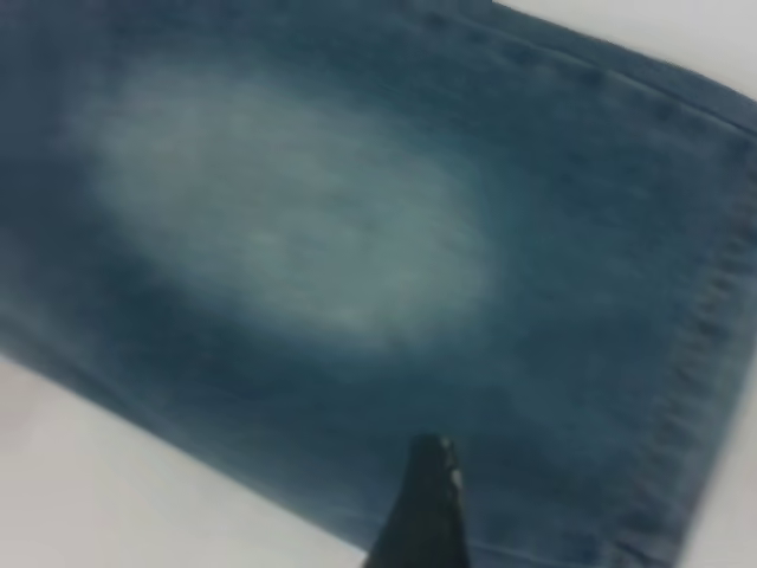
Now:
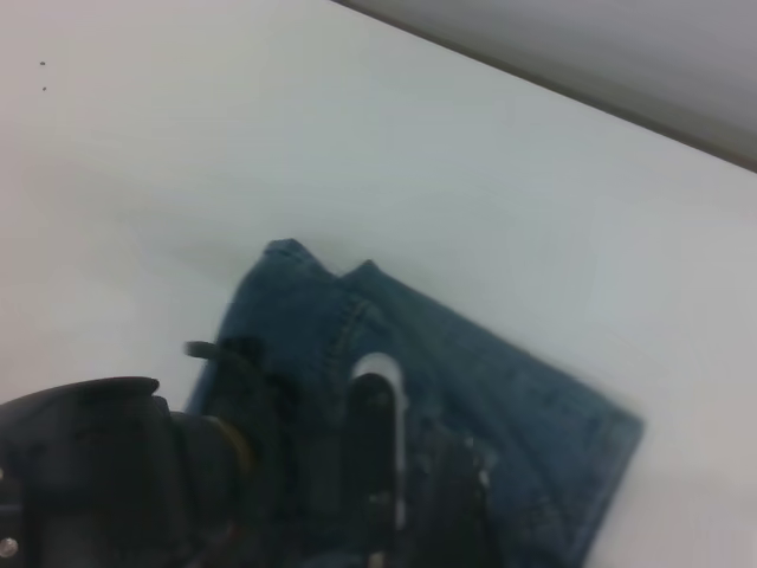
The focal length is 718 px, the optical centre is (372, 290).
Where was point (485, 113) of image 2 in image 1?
out of view
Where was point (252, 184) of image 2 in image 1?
out of view
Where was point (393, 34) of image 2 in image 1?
out of view
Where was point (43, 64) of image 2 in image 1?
out of view
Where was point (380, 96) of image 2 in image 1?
out of view
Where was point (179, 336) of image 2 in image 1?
out of view
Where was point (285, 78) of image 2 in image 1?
out of view
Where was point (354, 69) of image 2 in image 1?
out of view
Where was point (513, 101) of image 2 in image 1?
out of view
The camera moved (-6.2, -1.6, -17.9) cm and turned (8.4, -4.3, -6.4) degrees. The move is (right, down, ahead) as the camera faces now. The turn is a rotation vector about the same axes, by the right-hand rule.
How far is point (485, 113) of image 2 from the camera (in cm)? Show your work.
Match in image 1: out of view, so can't triangulate
Estimated depth ≈ 53.5 cm
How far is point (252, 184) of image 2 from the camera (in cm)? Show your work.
Match in image 1: out of view, so can't triangulate
Estimated depth ≈ 54.8 cm
